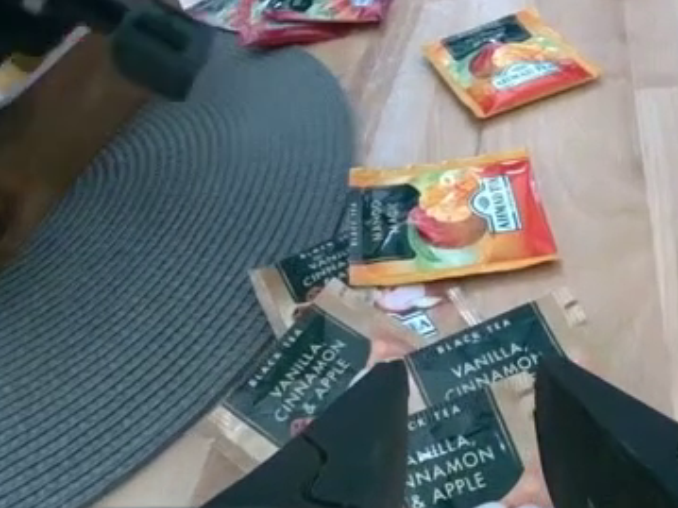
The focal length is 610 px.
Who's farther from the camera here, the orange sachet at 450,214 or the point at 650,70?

The point at 650,70 is the farther one.

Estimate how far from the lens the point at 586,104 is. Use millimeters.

264 mm from the camera.

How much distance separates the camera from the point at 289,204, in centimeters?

Maybe 26.8 cm.

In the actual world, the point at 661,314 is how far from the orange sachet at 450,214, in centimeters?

I'd say 8.5 cm.

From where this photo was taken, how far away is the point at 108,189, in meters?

About 0.313 m.

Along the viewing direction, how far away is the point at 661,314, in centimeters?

The point at 661,314 sits about 18.2 cm away.

